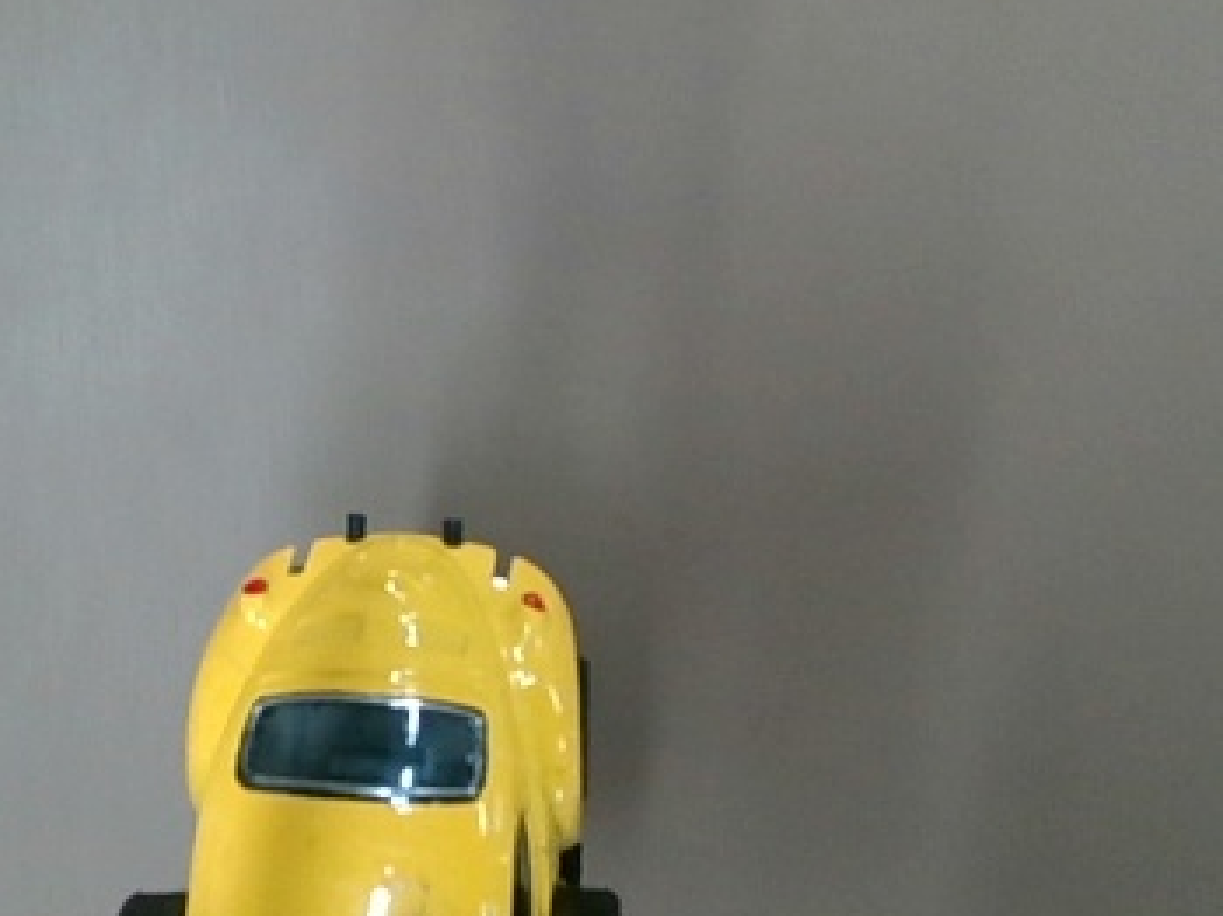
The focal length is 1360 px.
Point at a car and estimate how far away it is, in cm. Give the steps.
Location: (382, 735)
Opposite edges: (191, 895), (551, 908)
Size in the image = sqrt((551 - 191)^2 + (908 - 895)^2) = 360 px
True size: about 3.8 cm
Distance = focal length * true size / size in the image = 1360 * 3.8 / 360 = 14.4 cm
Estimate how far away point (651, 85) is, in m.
0.293
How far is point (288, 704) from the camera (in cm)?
14.4
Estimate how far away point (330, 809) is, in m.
0.140
